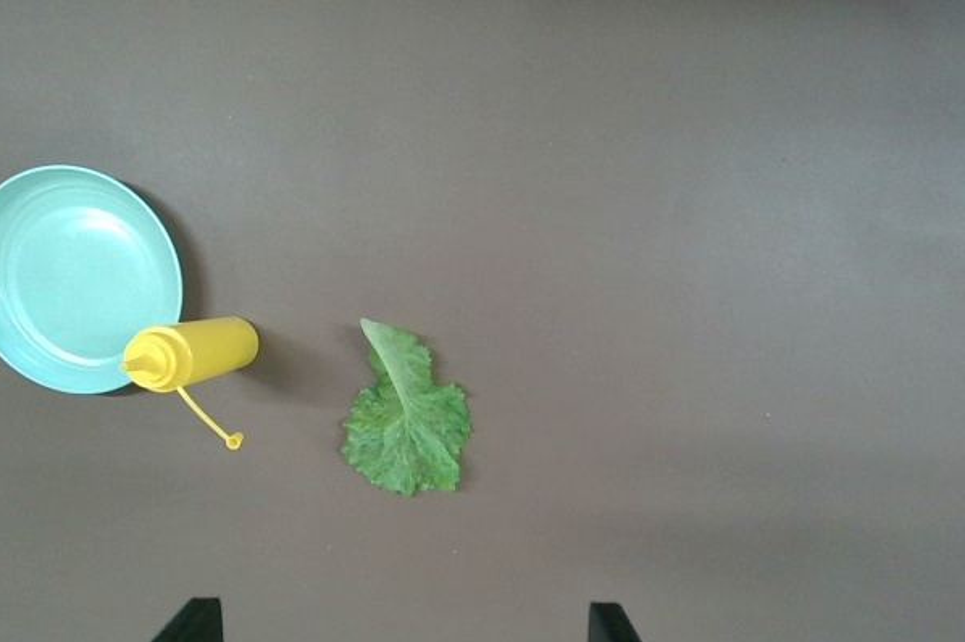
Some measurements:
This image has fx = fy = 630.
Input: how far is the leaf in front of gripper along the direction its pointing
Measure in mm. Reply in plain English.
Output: About 396 mm, forward only.
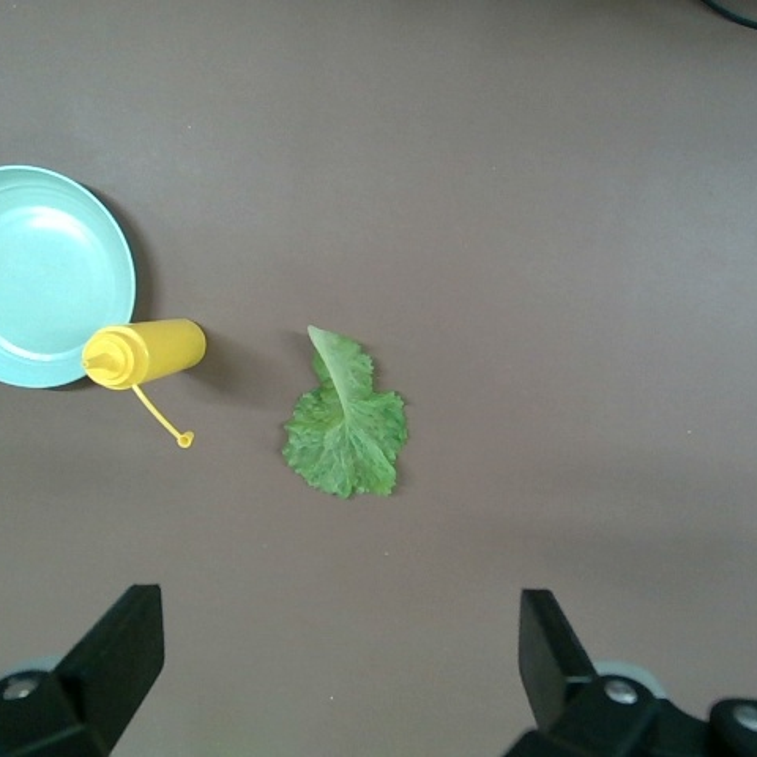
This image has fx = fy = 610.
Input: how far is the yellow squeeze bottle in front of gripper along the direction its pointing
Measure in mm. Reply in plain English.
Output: About 278 mm, forward only.
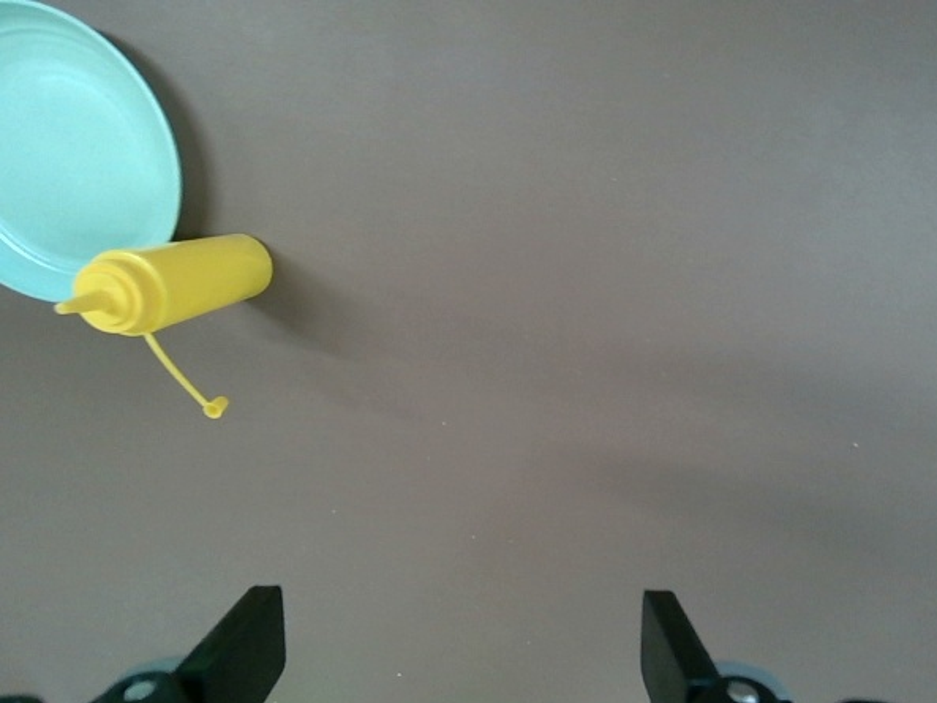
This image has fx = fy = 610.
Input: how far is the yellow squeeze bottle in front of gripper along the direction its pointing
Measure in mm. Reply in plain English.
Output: About 171 mm, forward only.
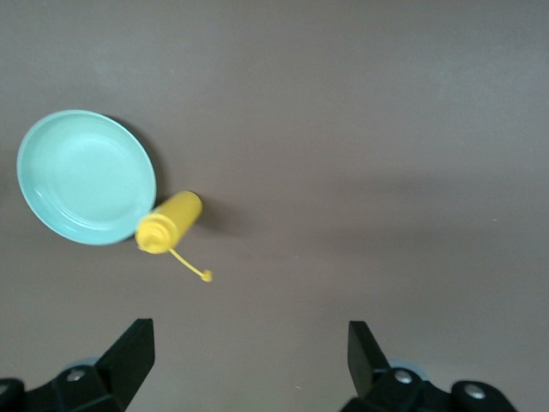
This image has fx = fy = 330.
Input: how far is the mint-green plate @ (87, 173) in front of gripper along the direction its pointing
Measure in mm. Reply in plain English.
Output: About 348 mm, forward only.
